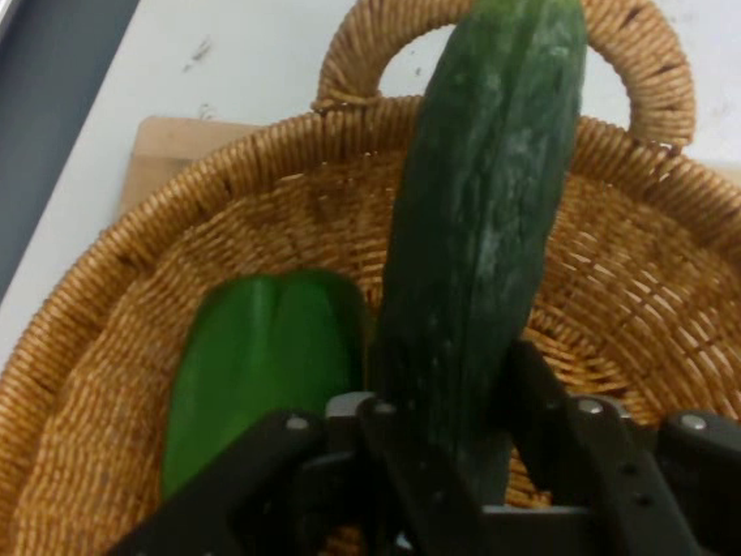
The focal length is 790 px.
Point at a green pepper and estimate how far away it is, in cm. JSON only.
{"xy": [255, 375], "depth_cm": 23.1}
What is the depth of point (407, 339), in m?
0.16
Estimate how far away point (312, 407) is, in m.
0.22
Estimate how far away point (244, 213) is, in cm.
26.7
